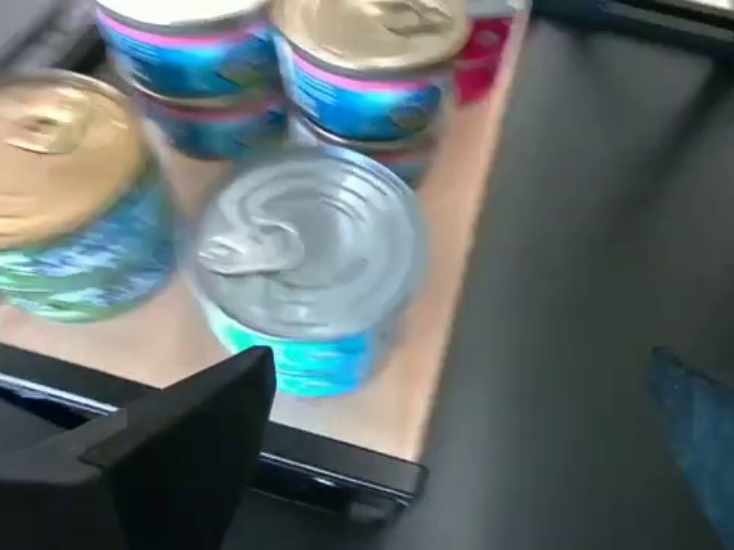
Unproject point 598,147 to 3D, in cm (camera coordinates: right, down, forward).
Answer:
(24.8, -13.7, 50.7)

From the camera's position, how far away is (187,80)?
0.786 feet

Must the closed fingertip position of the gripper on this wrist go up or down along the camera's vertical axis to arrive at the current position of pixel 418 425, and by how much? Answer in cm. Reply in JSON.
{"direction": "down", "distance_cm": 4.6}

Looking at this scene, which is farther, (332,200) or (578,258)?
(578,258)

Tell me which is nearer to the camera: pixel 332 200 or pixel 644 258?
pixel 332 200

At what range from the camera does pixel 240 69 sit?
0.24 metres

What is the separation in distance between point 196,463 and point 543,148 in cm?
49.9

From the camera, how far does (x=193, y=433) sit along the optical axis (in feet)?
0.25

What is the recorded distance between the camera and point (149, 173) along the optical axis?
20.9 cm

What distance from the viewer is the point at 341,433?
0.703 ft

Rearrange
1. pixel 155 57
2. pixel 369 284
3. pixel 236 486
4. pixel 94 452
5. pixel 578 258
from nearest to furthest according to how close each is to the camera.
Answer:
pixel 94 452, pixel 236 486, pixel 369 284, pixel 155 57, pixel 578 258

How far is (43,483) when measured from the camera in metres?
0.05

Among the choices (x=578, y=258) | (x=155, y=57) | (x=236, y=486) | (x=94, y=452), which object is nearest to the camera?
(x=94, y=452)

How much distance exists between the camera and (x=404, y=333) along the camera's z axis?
236 mm

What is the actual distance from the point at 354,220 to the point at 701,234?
1.387ft

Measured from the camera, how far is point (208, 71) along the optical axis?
23.6cm

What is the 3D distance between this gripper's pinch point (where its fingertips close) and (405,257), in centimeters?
8.2

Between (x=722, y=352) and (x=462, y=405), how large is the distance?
23.7cm

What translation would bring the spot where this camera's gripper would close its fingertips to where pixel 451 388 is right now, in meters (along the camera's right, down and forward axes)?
(0.044, 0.067, 0.265)

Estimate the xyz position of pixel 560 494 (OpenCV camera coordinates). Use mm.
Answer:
(137, 156, 336)

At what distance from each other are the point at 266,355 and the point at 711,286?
466 millimetres

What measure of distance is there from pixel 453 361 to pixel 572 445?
0.354 feet

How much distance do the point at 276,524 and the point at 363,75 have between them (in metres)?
0.28

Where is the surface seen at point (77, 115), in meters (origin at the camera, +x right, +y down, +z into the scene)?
(-0.117, -0.065, 0.214)

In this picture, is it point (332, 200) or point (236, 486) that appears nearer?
point (236, 486)

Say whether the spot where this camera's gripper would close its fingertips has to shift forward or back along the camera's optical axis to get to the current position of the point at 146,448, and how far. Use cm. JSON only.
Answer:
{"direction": "back", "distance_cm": 4.0}

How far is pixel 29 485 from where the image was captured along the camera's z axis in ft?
0.17
